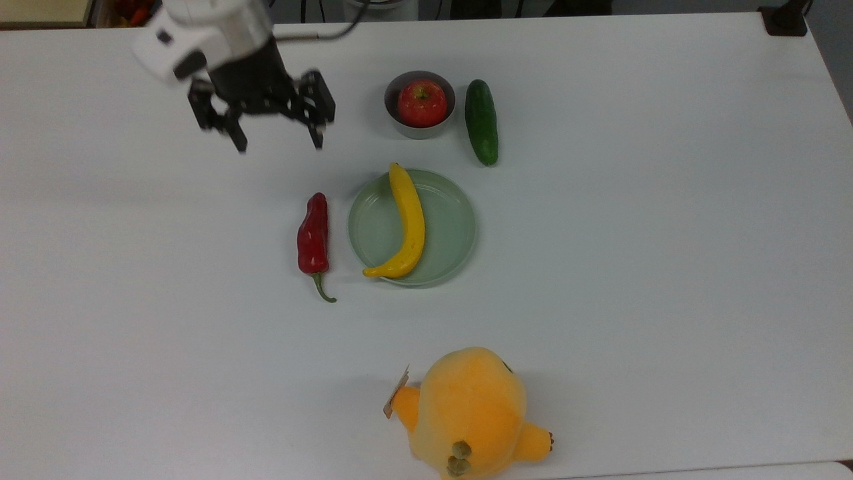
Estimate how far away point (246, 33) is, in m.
0.535
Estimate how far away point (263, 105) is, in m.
0.630
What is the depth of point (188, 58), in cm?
52.0
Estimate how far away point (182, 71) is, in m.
0.523
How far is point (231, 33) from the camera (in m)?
0.526
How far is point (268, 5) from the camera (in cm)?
55.2
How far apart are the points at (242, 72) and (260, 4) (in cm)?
6.8
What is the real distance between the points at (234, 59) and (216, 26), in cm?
5.0
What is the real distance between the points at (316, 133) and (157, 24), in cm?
20.6
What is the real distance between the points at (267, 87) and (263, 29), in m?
0.065
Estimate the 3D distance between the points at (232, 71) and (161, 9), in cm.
7.8
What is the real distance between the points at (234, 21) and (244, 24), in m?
0.010
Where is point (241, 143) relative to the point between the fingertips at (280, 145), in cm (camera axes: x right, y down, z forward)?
-4.5, 0.0, -0.8
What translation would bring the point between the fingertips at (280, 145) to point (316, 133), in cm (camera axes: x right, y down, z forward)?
4.8, -0.9, -2.8
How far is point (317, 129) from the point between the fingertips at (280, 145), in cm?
6.2
